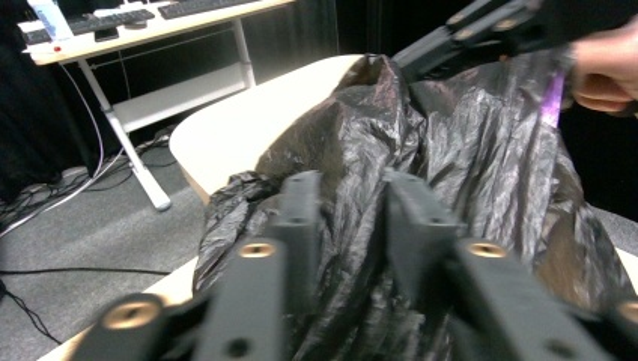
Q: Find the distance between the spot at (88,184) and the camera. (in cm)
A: around 170.0 cm
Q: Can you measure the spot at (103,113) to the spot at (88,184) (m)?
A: around 0.381 m
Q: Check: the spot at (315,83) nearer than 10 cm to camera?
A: no
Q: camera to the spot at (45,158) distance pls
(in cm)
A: around 168.8 cm
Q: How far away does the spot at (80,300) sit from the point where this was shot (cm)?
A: around 117.8 cm
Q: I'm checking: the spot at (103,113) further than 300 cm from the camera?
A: no
